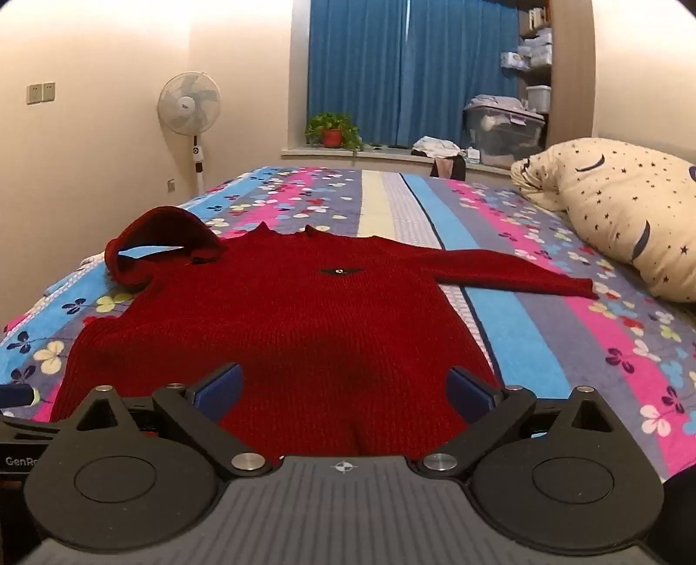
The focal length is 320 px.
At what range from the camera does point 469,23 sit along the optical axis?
1862mm

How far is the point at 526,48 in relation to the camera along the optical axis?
6.041 feet

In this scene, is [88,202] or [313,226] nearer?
[313,226]

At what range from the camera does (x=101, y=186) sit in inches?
50.88

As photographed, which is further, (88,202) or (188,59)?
(188,59)

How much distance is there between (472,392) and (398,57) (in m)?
2.805

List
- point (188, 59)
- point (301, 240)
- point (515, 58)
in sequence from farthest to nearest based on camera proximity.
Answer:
point (515, 58), point (188, 59), point (301, 240)

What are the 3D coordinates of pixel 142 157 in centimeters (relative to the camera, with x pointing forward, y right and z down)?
(154.8, -121.4, -79.3)

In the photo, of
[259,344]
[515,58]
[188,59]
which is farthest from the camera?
[515,58]

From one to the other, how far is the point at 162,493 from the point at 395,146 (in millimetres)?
2740

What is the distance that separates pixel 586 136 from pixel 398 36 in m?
1.644

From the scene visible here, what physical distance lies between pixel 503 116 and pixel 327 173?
4.609ft

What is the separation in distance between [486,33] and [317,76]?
1.497 meters

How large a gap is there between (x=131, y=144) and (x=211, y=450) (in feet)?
6.612

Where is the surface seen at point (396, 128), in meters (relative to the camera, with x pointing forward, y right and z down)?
(2.400, 0.404, -1.313)

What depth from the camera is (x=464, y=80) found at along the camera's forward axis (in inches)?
83.63

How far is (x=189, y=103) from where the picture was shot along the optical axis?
1.604 m

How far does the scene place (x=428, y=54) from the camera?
2067 mm

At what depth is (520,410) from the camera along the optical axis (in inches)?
2.93

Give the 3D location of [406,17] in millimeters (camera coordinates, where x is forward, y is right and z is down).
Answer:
(1933, 485, -2229)

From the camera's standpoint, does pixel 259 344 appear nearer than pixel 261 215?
Yes

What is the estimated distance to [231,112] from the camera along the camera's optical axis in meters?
1.882

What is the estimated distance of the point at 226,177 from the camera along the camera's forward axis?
6.816 feet
